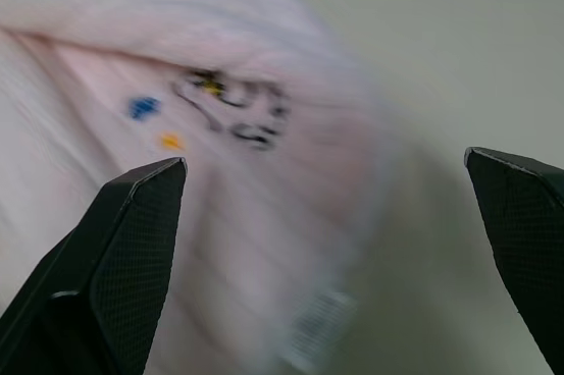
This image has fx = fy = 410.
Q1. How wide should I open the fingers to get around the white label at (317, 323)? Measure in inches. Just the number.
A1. 0.4

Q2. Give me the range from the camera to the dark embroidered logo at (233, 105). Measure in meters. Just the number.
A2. 0.147

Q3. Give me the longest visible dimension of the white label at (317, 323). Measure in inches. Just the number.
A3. 0.9

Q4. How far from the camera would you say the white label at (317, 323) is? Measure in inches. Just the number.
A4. 4.2

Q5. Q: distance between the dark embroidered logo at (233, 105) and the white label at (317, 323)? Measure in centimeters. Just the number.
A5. 7.9

